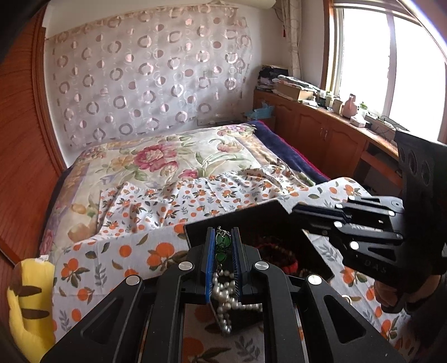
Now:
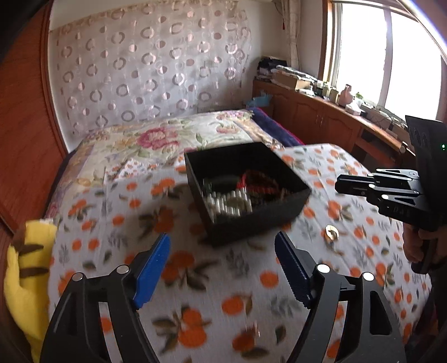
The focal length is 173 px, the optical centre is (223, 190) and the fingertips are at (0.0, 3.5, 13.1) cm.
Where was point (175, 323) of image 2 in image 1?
out of view
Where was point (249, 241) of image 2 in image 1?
[261, 326]
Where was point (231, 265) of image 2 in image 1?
[241, 351]
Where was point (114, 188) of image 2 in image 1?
[106, 249]
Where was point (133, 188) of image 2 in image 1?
[127, 253]
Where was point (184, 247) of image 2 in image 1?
[192, 334]
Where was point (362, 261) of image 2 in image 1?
[370, 324]
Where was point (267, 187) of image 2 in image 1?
[284, 265]
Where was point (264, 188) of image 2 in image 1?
[279, 264]
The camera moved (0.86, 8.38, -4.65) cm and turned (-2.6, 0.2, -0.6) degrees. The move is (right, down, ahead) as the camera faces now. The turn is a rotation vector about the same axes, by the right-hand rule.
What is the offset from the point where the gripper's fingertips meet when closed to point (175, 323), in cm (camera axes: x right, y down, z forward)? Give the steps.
In image 1: out of view, so can't triangulate
Depth by eye ≈ 12.5 cm
Right of the camera ≈ -4.7 cm
Down from the camera ≈ 12.9 cm
Offset = (right, down, depth) − fingertips = (-4.7, 12.9, 12.5) − (0.0, 3.5, 13.1) = (-4.7, 9.4, -0.6) cm
Between the fingers? no
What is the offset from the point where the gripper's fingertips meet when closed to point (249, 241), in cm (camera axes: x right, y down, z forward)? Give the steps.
In image 1: (261, 326)
Lens distortion: too large to triangulate
Depth by eye ≈ 20.0 cm
Right of the camera ≈ 3.2 cm
Down from the camera ≈ 6.2 cm
Offset = (right, down, depth) − fingertips = (3.2, 6.2, 20.0) − (0.0, 3.5, 13.1) = (3.2, 2.7, 6.9) cm
Between the fingers? no
